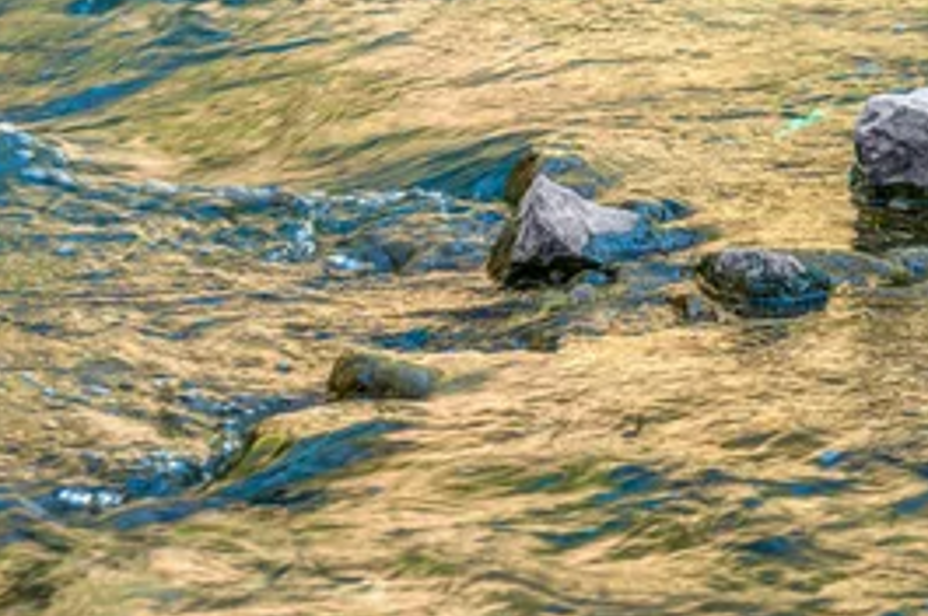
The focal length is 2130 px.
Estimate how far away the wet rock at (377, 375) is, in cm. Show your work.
Endpoints: (328, 374), (442, 376)
True size ≈ 26.9 cm
Apparent size = √((442 - 328)² + (376 - 374)²) = 114 px
Distance from the camera = focal length · true size / apparent size = 2130 · 26.9 / 114 = 502.6 cm
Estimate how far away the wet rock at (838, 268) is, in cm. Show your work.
Endpoints: (794, 251), (893, 281)
True size ≈ 26.7 cm
Apparent size = √((893 - 794)² + (281 - 251)²) = 103 px
Distance from the camera = focal length · true size / apparent size = 2130 · 26.7 / 103 = 552.1 cm
